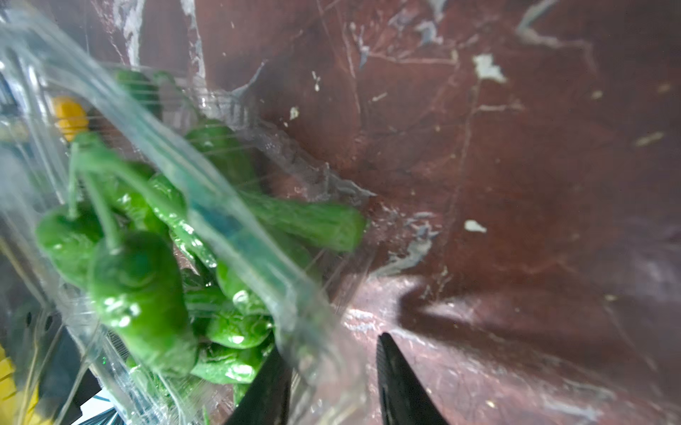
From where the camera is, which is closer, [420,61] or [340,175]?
[420,61]

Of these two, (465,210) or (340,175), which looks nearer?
(465,210)

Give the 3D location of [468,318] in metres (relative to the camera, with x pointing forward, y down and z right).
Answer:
(0.084, 0.036, 0.047)

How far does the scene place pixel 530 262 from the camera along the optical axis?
6.8 cm

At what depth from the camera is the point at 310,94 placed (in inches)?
3.49

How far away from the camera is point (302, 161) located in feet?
0.329

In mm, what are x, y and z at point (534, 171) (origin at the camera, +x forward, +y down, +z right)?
(61, -9, 51)

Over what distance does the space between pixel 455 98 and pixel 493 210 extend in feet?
0.103

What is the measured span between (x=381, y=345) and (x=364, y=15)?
10.3 cm

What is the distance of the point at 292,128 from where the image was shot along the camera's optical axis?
98 mm

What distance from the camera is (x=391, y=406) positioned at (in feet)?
0.256

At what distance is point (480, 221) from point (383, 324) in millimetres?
60

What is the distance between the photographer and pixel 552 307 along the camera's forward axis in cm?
6.9

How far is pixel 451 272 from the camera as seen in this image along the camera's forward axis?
0.081m

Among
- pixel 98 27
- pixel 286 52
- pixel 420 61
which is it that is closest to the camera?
pixel 420 61

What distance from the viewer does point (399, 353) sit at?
3.18 inches

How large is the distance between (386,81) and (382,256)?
0.191ft

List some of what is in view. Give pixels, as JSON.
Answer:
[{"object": "clear wall", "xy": [235, 221]}]
